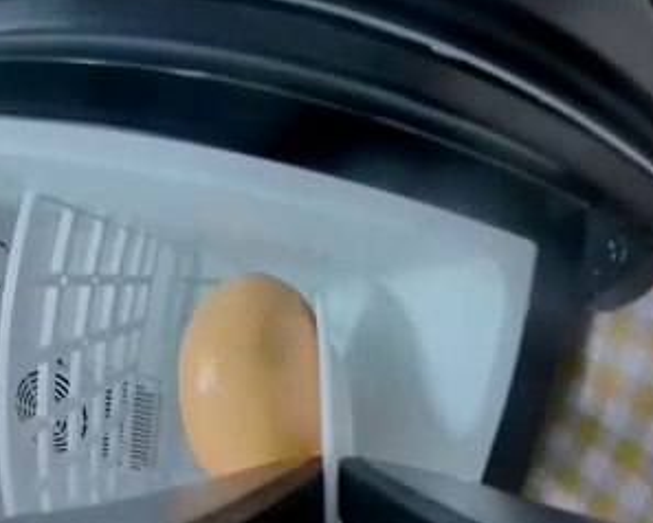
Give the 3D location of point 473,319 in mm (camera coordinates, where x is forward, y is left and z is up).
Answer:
(98, -46, -18)

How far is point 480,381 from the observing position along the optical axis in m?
0.091

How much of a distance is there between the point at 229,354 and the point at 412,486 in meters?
0.068

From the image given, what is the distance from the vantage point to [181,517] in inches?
2.20

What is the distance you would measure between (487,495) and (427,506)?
16 mm

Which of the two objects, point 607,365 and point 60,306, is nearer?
point 607,365

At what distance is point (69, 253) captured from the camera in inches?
5.37

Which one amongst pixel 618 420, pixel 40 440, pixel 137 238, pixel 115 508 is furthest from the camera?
pixel 137 238

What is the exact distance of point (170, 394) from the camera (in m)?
0.253

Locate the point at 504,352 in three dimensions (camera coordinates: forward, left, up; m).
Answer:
(0.088, -0.052, -0.026)

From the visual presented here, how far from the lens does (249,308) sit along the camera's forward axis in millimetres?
110

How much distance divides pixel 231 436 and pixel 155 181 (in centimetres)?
8.3

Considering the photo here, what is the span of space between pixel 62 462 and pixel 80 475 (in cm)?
3.1

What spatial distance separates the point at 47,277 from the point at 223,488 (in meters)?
0.118

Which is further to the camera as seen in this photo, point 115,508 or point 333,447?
point 333,447

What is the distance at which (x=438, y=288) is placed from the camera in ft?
0.373

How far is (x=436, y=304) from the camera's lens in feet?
0.376

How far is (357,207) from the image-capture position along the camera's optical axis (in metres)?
0.086

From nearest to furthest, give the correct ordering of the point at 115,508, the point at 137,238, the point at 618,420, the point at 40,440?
the point at 115,508 → the point at 618,420 → the point at 40,440 → the point at 137,238

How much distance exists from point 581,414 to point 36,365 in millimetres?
225

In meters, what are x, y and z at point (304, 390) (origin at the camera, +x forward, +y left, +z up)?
(0.104, 0.007, -0.042)

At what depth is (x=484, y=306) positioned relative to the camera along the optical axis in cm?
9.4

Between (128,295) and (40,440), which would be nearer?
(40,440)
